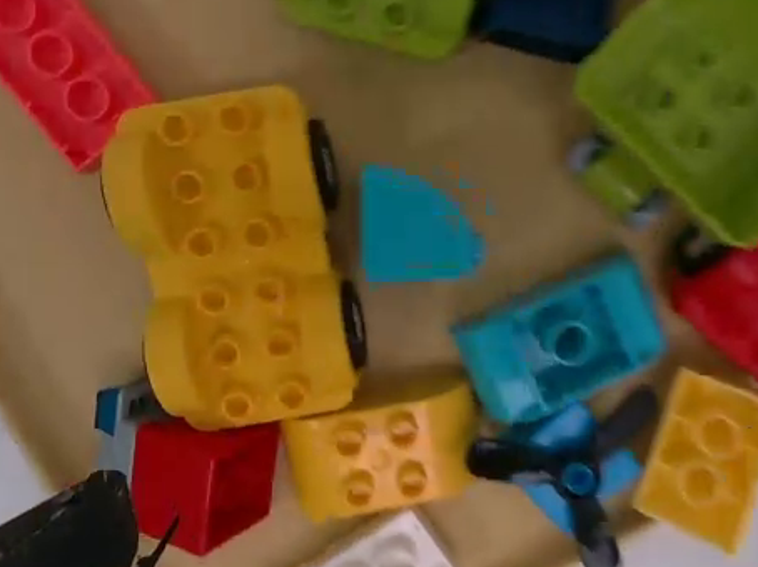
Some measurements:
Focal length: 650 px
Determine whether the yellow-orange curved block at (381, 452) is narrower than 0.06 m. Yes
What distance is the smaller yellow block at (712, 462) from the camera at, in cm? About 19.8 cm
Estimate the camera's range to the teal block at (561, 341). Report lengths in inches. About 7.8 in
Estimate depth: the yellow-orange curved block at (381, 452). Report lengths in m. About 0.201 m
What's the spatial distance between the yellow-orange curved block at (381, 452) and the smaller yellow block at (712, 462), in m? About 0.101 m
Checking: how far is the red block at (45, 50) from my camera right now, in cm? About 19.5 cm
